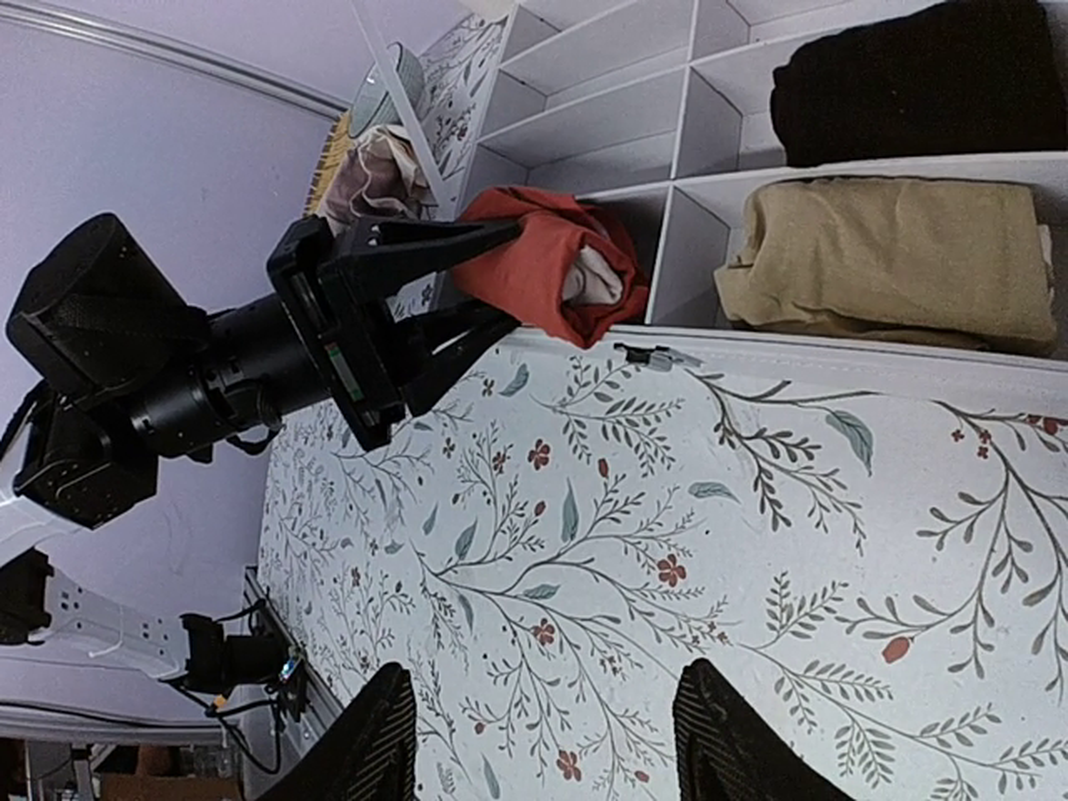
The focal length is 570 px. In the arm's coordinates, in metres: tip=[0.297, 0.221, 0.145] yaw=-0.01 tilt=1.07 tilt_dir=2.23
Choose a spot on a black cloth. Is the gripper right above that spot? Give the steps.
Black cloth: at (952, 79)
Where the gripper would land: (822, 614)
Error right in the image: about 0.097 m
Error up in the image: about 0.139 m
Image right, in the arm's axes = (cos(yaw), sin(yaw)) = (cos(-0.01), sin(-0.01)) = (1.000, -0.010)
Image up, in the arm's axes = (-sin(yaw), cos(yaw)) = (0.010, 1.000)
Move = error right * image right + error up * image up = 0.097 * (1.000, -0.010) + 0.139 * (0.010, 1.000) = (0.098, 0.138) m
Target = tip + move = (0.297, 0.221) + (0.098, 0.138) = (0.395, 0.359) m
Distance to move = sqrt(0.098^2 + 0.138^2) = 0.169 m
Lined up (within 0.02 m)? 0.169 >= 0.02, so no
